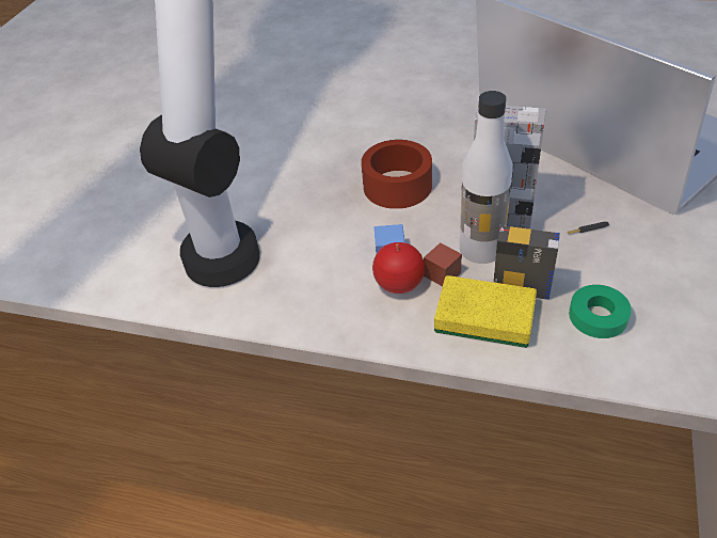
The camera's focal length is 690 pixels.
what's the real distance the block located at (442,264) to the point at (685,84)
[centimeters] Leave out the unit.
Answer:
35.4
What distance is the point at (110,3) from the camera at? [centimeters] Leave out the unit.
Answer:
155.3
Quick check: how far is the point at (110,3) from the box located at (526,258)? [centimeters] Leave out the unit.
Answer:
119.8
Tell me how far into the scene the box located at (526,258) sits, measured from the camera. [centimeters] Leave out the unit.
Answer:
81.8
